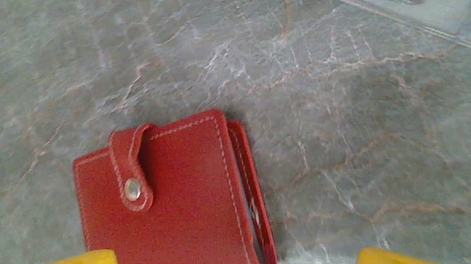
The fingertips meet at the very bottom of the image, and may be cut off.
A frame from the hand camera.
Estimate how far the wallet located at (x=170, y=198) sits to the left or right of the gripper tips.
0.030 meters left
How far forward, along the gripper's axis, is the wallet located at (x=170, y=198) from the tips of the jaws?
0.050 meters
